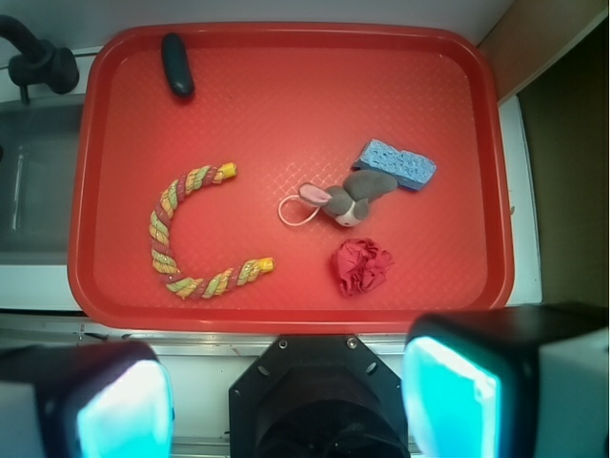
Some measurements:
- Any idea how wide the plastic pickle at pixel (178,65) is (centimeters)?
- The plastic pickle at pixel (178,65): about 2.5 centimeters.
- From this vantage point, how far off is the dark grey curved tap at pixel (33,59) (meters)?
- Somewhere near 0.278 meters.
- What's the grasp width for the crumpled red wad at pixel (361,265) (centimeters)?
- I'd estimate 4.7 centimeters.
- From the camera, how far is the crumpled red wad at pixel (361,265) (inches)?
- I'd estimate 10.5 inches.
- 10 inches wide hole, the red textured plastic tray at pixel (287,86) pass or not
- no
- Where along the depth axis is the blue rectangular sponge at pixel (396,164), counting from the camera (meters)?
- Around 0.289 meters.
